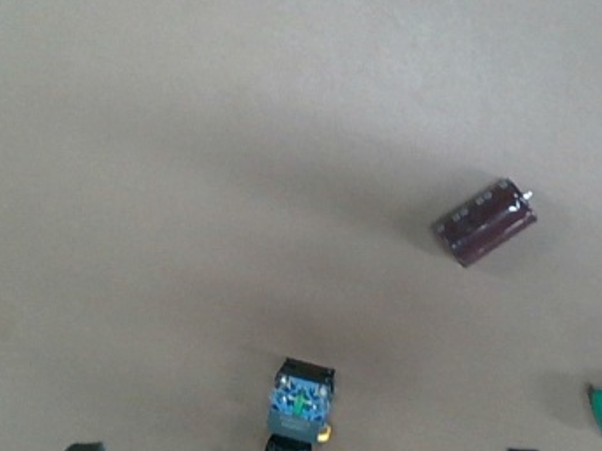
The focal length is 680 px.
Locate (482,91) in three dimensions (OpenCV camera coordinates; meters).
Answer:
(0.106, -0.078, 0.388)

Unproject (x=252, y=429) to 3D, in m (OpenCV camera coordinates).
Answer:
(-0.031, 0.132, 0.446)

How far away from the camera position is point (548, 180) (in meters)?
0.390

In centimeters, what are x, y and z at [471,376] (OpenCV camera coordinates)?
(10.7, 9.5, 41.7)

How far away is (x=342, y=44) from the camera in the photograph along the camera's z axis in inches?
15.59

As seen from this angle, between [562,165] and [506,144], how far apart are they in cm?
3.5

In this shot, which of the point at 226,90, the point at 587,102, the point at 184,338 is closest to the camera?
the point at 587,102

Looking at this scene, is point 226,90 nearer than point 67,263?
Yes

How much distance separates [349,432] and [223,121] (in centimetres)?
21.2

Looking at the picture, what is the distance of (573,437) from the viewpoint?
413 mm

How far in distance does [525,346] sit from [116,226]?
0.873 feet

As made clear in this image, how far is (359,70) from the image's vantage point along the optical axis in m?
0.397

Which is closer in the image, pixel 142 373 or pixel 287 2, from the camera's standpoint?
pixel 287 2

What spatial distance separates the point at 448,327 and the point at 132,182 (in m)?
0.216

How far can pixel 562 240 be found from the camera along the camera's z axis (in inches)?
15.52

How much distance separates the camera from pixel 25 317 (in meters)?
0.456

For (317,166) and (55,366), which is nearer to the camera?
(317,166)

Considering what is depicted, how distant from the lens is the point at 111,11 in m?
0.414

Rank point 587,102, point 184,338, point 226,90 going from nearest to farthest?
point 587,102 < point 226,90 < point 184,338

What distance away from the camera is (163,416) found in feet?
1.488

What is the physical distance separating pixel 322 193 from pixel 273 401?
0.129 m

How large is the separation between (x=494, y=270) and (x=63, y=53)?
0.294 meters

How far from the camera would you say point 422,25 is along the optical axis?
1.270ft
